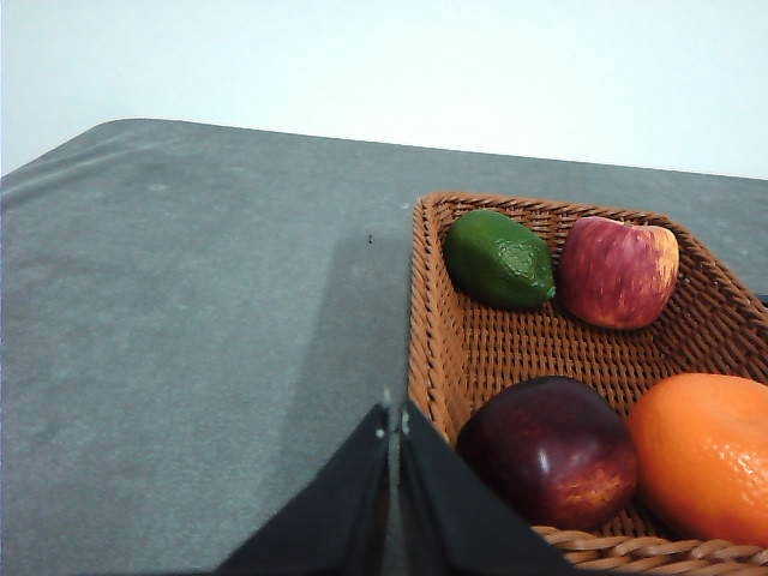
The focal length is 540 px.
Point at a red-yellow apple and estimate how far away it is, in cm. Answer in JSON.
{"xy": [618, 273], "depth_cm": 32.8}
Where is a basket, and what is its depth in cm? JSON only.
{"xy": [437, 325], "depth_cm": 25.6}
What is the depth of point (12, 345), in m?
0.31
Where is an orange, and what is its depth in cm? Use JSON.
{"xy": [702, 454], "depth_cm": 20.6}
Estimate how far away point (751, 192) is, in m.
0.69
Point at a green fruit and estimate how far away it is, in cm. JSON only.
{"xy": [499, 258], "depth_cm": 35.0}
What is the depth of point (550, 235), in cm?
40.8
